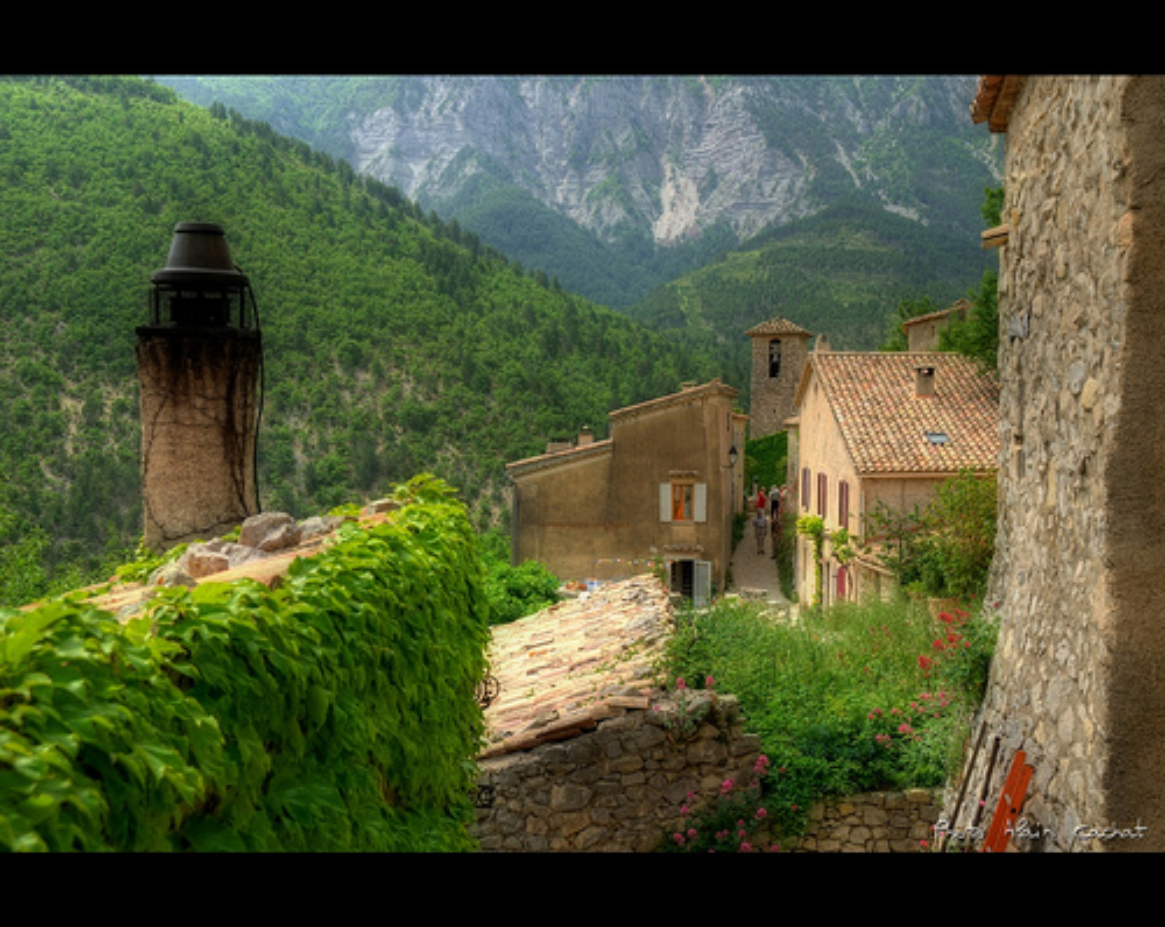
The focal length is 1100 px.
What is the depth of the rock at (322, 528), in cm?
621.5
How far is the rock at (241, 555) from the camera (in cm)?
552.7
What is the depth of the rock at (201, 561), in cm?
505.7
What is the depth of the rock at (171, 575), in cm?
436.9
